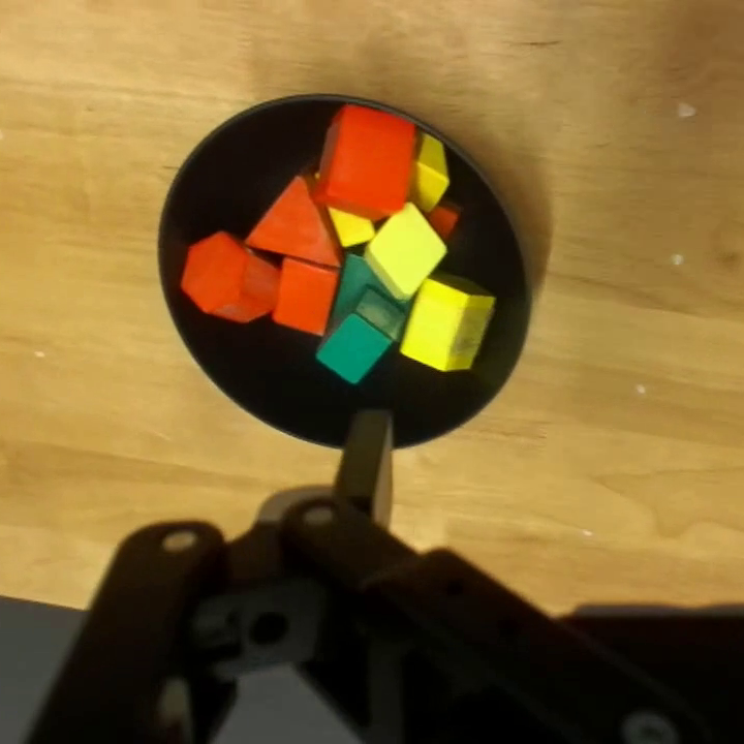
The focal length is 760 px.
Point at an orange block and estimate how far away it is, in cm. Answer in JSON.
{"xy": [291, 234], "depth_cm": 35.5}
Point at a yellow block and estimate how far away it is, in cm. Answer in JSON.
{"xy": [452, 306], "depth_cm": 36.0}
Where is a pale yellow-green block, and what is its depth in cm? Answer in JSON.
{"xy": [406, 249], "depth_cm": 34.0}
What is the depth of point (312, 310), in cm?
37.9
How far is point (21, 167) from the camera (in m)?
0.40
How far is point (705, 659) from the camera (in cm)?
8.7
